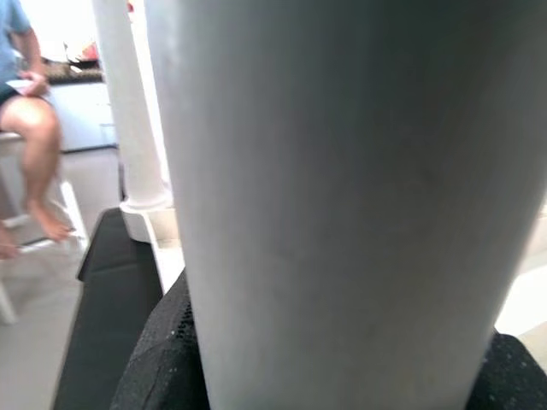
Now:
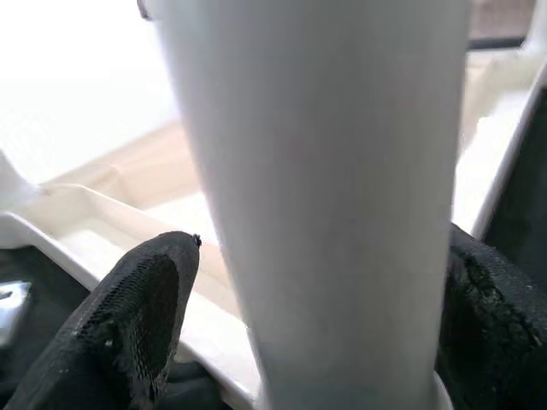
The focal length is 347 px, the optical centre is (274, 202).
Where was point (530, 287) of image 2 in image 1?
on the gripper
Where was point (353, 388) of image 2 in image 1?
out of view
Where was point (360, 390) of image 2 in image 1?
out of view
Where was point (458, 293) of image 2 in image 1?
on the gripper
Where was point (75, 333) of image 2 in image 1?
on the gripper
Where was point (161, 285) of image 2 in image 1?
on the gripper
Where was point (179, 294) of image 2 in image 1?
on the gripper
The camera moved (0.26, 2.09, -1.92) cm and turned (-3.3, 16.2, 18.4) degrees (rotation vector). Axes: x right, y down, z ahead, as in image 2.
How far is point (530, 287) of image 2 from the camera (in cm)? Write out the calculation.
In image 1: it moves with the camera, so can't triangulate
Estimated depth ~ 6.2 cm
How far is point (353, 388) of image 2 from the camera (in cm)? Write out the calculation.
In image 1: out of view, so can't triangulate
Estimated depth ~ 6.2 cm
